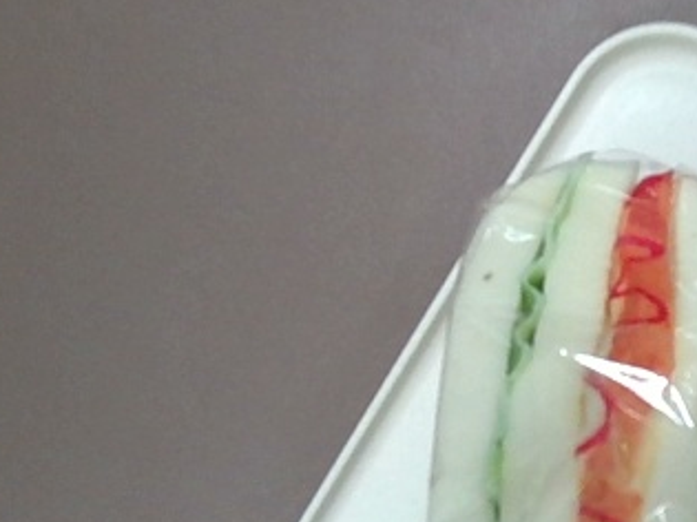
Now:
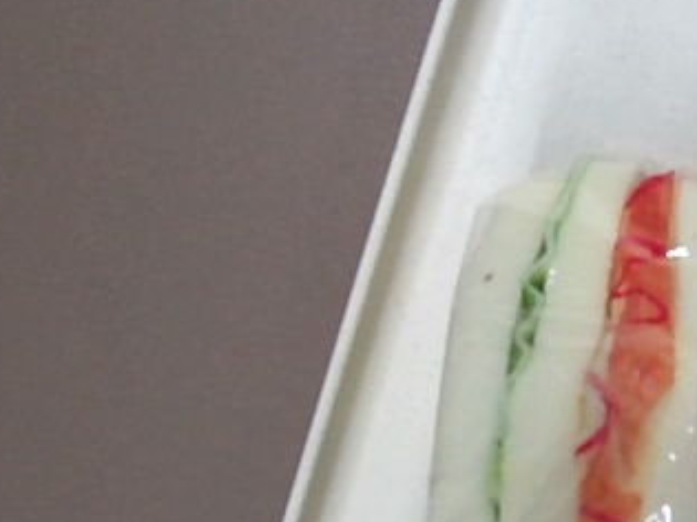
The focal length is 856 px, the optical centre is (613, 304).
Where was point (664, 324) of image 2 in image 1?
moved
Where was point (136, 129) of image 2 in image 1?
[299, 172]
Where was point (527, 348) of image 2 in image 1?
moved
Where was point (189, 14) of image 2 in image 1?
[354, 107]
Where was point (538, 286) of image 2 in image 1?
moved
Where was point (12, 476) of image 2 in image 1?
[155, 380]
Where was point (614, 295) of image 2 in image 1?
moved
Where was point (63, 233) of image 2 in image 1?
[231, 227]
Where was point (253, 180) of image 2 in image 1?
[371, 224]
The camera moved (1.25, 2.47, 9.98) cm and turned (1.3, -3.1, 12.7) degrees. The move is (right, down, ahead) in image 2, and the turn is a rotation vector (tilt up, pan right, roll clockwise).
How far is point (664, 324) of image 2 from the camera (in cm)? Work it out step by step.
Same point in image 1: it moved, so can't triangulate
Estimated depth ≈ 15.2 cm
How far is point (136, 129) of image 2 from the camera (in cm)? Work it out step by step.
Same point in image 1: (299, 172)
Lens distortion: small
Without the rotation = (299, 172) rotated by (-1.3, 3.1, -12.7) degrees = (332, 260)
Parallax in x = 332 - 136 = 196 px
Pixels from centre = 332 - 613 = -281 px
Depth = (focal length · move right - pixels from centre · move ahead) / parallax = (856 · 1.25 - (-281) · 9.98) / 196 = (1070 - (-2804.38)) / 196 = 3874.38 / 196 = 19.8 cm
